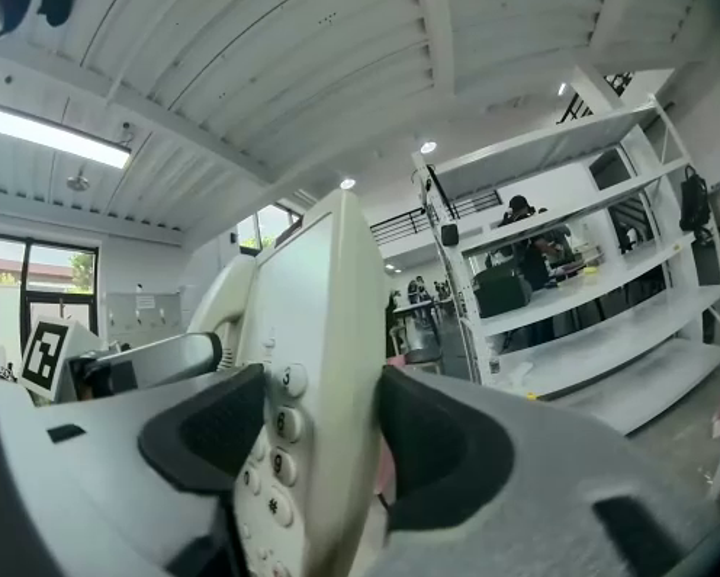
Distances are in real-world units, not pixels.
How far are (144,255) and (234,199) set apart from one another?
1.57 meters

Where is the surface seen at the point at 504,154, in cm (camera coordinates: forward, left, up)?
(102.0, -85.3, 71.3)

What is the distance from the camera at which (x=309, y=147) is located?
1.85 m

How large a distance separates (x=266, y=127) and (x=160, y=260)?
2455 mm

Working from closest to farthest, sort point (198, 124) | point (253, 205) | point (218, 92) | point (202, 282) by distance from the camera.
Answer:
point (218, 92) < point (198, 124) < point (253, 205) < point (202, 282)

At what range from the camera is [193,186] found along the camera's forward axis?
5.943ft

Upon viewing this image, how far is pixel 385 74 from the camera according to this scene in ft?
4.18

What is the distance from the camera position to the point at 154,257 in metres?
2.20

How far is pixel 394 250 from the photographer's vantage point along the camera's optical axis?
7.79 metres

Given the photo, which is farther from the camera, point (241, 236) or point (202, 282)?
point (241, 236)

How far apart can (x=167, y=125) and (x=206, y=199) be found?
52.79 inches

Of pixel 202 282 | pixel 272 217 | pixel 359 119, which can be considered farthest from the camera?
pixel 272 217

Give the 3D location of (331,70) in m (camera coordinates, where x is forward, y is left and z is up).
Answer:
(1.120, 0.134, 1.572)

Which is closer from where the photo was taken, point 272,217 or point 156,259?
point 156,259

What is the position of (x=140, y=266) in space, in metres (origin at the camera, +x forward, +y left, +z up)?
(1.992, 2.880, 0.195)

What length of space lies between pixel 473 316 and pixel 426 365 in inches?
35.85

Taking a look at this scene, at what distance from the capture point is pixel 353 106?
60.75 inches

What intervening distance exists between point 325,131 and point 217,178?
1.29m

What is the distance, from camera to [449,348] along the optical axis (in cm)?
351.9

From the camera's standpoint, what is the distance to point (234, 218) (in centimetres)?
233.5

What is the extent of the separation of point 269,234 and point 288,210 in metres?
1.56

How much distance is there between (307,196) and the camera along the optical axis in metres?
6.54
